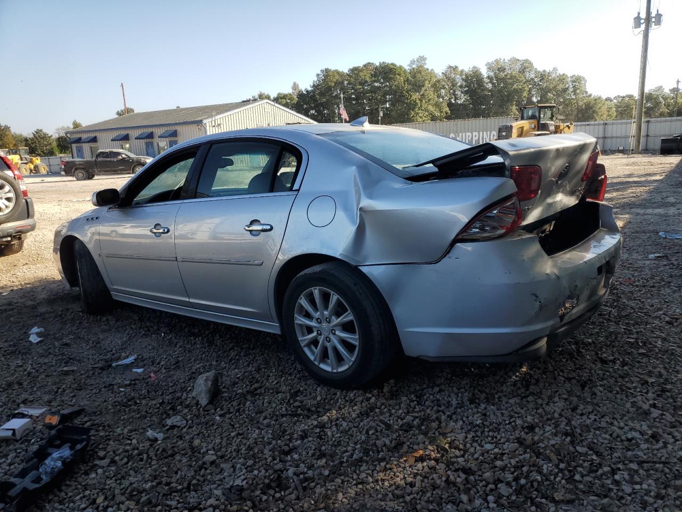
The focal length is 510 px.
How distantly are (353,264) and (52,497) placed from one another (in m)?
1.74

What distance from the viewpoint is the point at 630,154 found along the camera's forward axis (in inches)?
1307

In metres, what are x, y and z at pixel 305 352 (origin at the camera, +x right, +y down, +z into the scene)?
(-0.22, 0.58, 3.10)

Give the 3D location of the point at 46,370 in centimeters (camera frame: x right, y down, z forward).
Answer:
(-206, 80, 358)

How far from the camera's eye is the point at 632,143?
130ft

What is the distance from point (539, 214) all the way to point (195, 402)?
7.31 ft

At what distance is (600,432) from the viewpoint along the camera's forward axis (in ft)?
8.11

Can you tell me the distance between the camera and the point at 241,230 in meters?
3.22

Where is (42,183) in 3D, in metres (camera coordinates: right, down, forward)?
(-16.55, -4.01, 28.41)

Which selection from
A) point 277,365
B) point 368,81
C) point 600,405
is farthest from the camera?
point 368,81

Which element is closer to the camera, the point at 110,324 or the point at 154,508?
the point at 154,508

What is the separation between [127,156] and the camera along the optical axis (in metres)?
29.8

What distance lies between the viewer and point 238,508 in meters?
2.15

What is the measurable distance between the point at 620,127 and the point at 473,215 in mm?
45498

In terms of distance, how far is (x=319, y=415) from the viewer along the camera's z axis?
111 inches

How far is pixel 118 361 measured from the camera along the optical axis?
375 cm

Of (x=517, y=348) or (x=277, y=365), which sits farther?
(x=277, y=365)

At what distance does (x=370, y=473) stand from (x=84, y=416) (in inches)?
67.3

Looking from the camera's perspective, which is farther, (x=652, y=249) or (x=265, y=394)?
(x=652, y=249)

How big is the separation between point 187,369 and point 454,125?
4451cm

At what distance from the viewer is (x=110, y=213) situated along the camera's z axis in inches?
169

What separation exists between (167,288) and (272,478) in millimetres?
2025

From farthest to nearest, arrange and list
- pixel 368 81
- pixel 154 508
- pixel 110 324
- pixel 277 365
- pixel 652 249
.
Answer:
pixel 368 81, pixel 652 249, pixel 110 324, pixel 277 365, pixel 154 508
